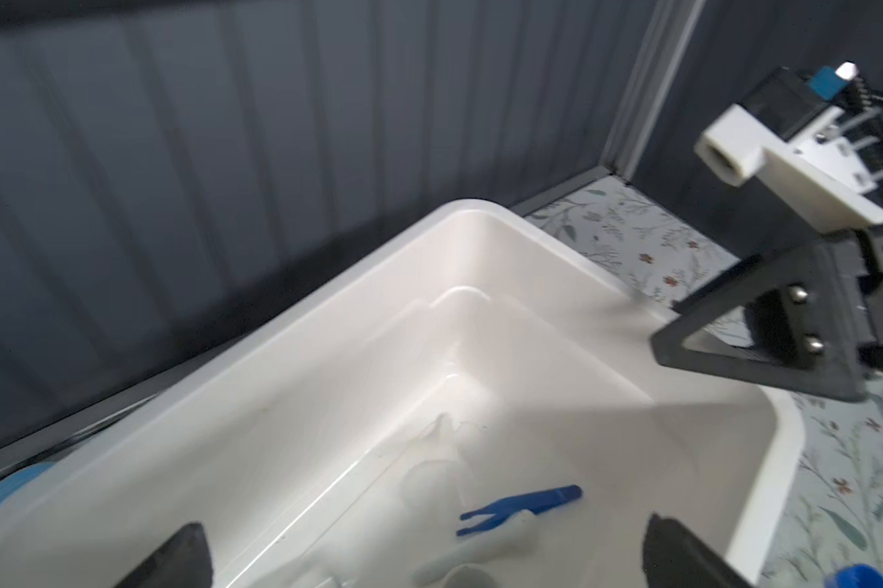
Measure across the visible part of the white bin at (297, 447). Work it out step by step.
True size ≈ 33.5 cm
Edge pixels: (88, 444), (802, 444)
Size in the image = 802 − 88 = 714 px
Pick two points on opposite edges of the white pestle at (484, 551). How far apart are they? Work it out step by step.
True size ≈ 9.7 cm
Edge pixels: (420, 585), (536, 524)
Size in the image = √((536 − 420)² + (585 − 524)²) = 131 px
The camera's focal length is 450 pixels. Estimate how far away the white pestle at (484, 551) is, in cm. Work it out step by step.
Distance from the camera = focal length × true size ÷ size in the image = 450 × 9.7 ÷ 131 = 33.3 cm
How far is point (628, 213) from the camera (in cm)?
60.5
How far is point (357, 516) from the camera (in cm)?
34.4
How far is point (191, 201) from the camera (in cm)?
35.6
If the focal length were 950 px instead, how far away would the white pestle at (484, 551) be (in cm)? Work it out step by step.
Distance from the camera = focal length × true size ÷ size in the image = 950 × 9.7 ÷ 131 = 70.3 cm
